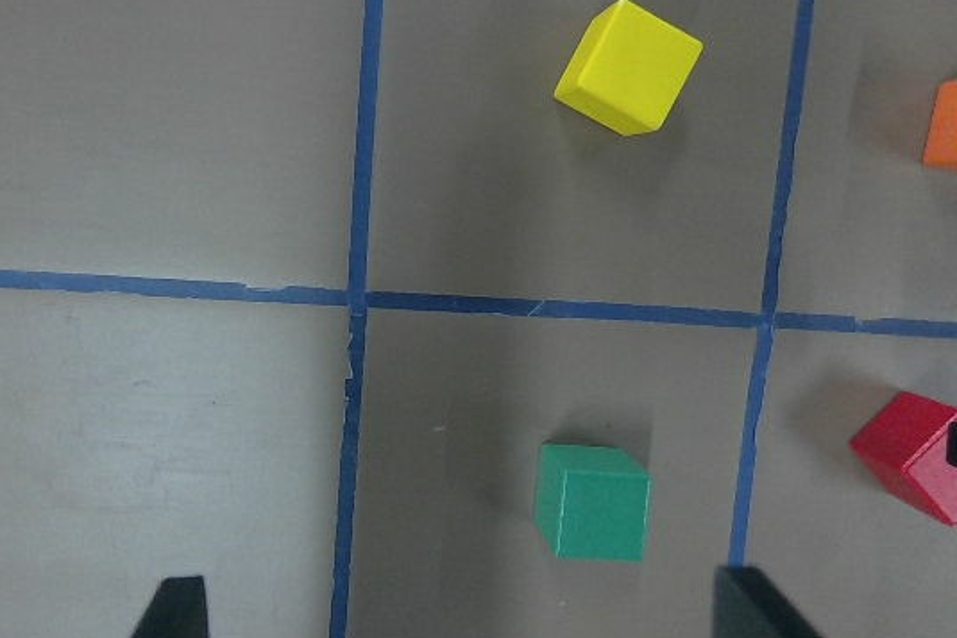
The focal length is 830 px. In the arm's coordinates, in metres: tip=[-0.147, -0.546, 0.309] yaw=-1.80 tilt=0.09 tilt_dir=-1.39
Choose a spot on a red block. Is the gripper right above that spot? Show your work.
Red block: pixel (904, 445)
Going straight down, the gripper lands at: (370, 351)
Gap right in the picture ≈ 0.298 m
Gap up in the picture ≈ -0.057 m
Picture right, in the arm's axes = (cos(yaw), sin(yaw)) = (cos(-1.80), sin(-1.80)) = (-0.227, -0.974)
Picture up, in the arm's axes = (-sin(yaw), cos(yaw)) = (0.974, -0.227)
Move = gap right · picture right + gap up · picture up = 0.298 · (-0.227, -0.974) + (-0.057) · (0.974, -0.227) = (-0.123, -0.277) m
Goal = tip + move = (-0.147, -0.546) + (-0.123, -0.277) = (-0.270, -0.823) m
Length of the move = √((-0.123)² + (-0.277)²) = 0.303 m
Lined up (within 0.02 m)? 0.303 ≥ 0.02, so no
